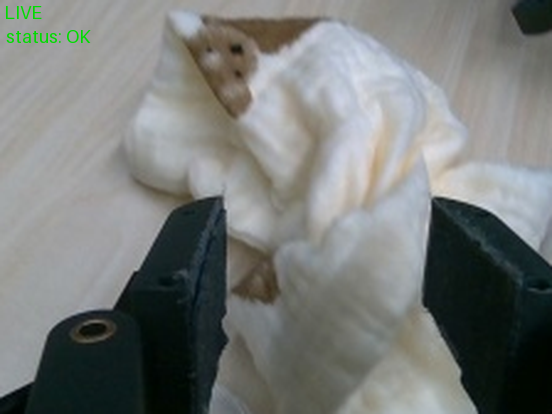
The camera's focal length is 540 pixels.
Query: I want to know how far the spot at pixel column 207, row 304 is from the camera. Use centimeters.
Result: 8.6 centimeters
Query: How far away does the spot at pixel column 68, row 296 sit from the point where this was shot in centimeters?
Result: 17.3 centimeters
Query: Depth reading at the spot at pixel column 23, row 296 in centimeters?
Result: 17.2 centimeters
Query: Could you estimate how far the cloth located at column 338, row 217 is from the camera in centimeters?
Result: 13.9 centimeters
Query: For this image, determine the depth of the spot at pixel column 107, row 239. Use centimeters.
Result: 18.5 centimeters
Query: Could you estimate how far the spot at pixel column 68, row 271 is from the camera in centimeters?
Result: 17.8 centimeters
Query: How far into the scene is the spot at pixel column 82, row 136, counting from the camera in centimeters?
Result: 20.9 centimeters
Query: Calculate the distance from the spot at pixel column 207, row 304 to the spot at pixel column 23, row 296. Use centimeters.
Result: 11.2 centimeters
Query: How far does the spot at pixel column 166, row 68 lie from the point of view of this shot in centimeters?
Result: 19.1 centimeters
